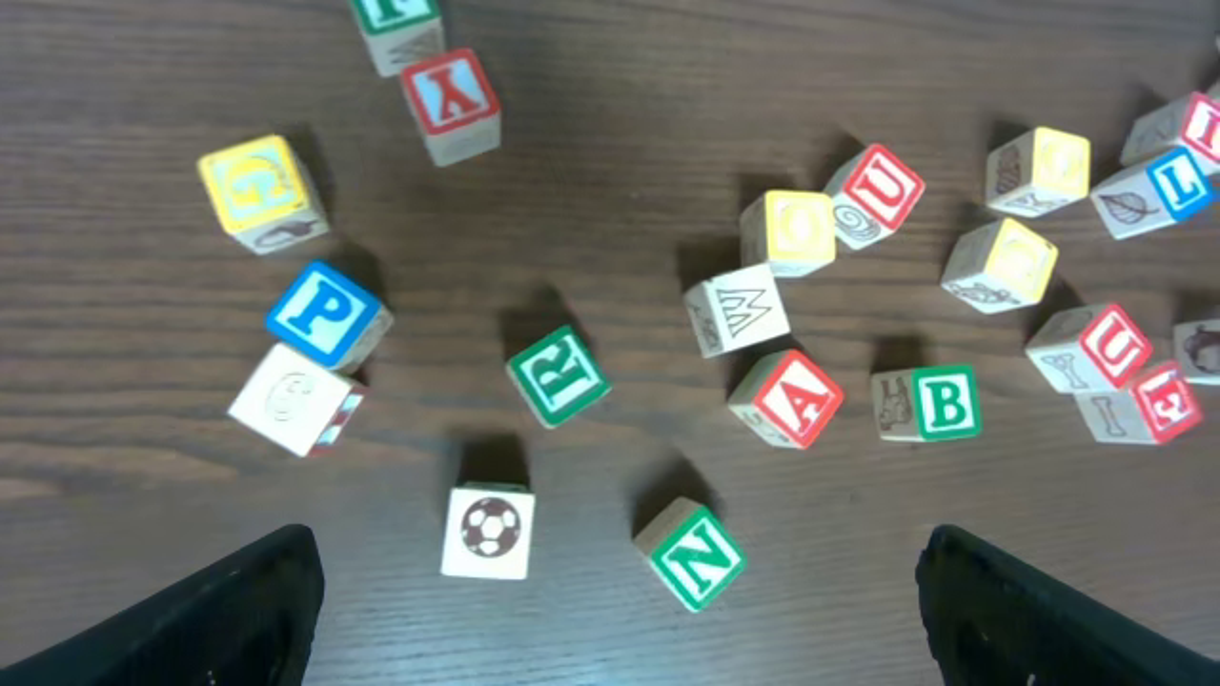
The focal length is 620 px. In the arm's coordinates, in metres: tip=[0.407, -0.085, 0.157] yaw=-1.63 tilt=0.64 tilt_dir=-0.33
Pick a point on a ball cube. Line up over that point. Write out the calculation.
Ball cube: at (492, 530)
Spot straight below the gripper: (534, 485)
Gap right in the picture ≈ -0.016 m
Gap up in the picture ≈ -0.014 m
Picture right, in the arm's axes = (cos(yaw), sin(yaw)) = (cos(-1.63), sin(-1.63)) = (-0.059, -0.998)
Picture up, in the arm's axes = (-sin(yaw), cos(yaw)) = (0.998, -0.059)
Move = gap right · picture right + gap up · picture up = -0.016 · (-0.059, -0.998) + (-0.014) · (0.998, -0.059) = (-0.013, 0.017) m
Goal = tip + move = (0.407, -0.085) + (-0.013, 0.017) = (0.394, -0.068) m
Length of the move = √((-0.013)² + 0.017²) = 0.021 m
Lined up before the move (within 0.02 m)? 0.021 ≥ 0.02, so no
